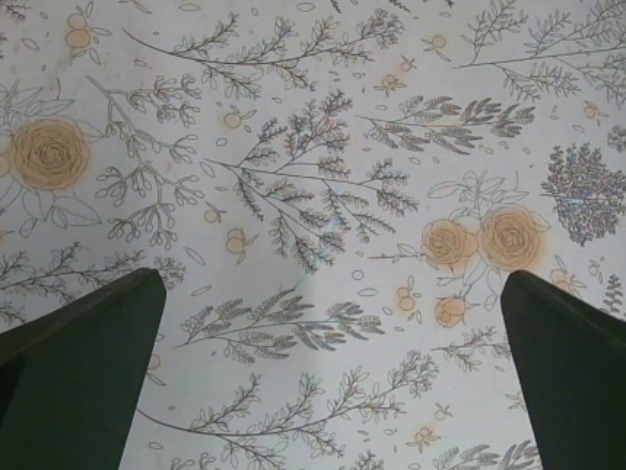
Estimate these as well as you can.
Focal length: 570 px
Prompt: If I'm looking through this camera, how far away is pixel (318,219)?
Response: 31.7 cm

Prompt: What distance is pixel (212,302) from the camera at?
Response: 30.5 cm

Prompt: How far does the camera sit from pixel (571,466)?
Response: 10.7 cm

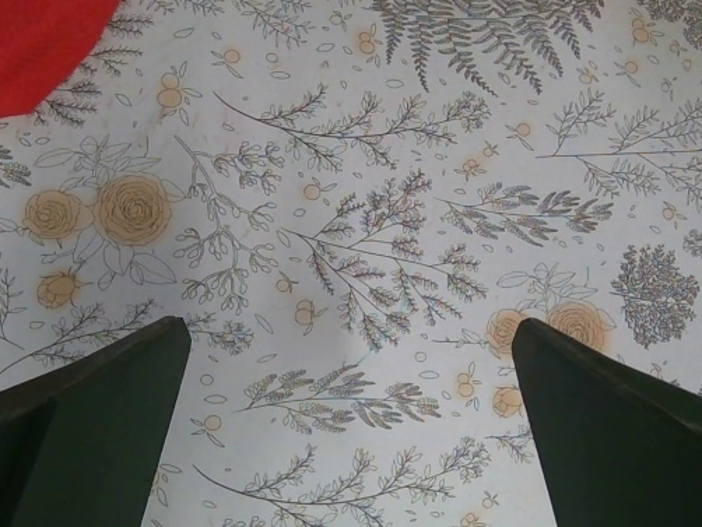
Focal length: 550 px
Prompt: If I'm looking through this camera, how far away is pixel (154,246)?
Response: 29.2 cm

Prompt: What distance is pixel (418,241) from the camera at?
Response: 31.2 cm

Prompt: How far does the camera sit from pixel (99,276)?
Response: 28.6 cm

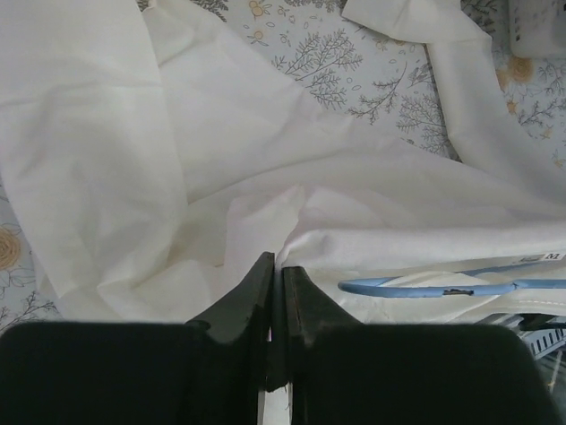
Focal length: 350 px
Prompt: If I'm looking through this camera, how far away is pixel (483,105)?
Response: 42.0 cm

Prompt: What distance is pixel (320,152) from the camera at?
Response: 37.4 cm

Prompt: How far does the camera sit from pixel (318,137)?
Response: 37.3 cm

